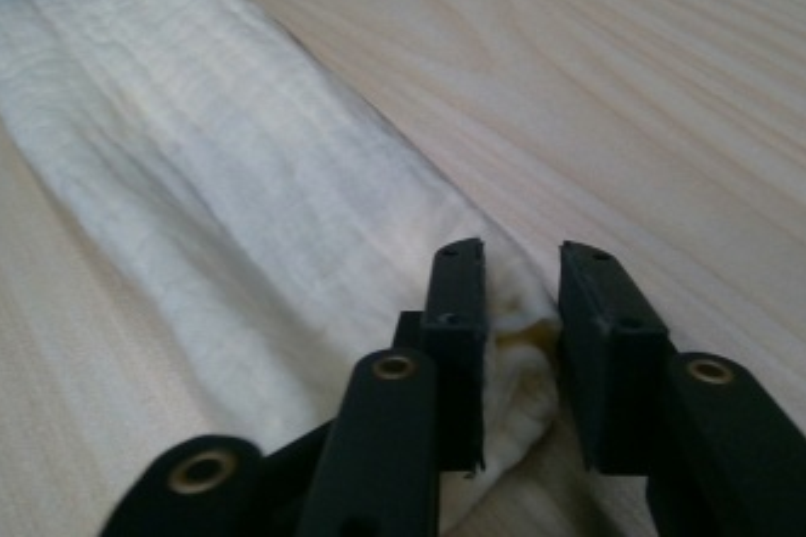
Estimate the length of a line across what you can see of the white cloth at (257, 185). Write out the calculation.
Actual size ≈ 7.1 cm
Edges: (151, 297), (349, 90)
Apparent size = √((349 − 151)² + (297 − 90)²) = 286 px
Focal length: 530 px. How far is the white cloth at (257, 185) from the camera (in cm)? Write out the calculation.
Depth = focal length × actual size ÷ apparent size = 530 × 7.1 ÷ 286 = 13.2 cm
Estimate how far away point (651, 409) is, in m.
0.07
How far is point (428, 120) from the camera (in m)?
0.14
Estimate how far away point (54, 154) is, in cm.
13.7
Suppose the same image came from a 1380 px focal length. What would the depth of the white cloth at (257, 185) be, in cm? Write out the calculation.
Depth = focal length × actual size ÷ apparent size = 1380 × 7.1 ÷ 286 = 34.3 cm
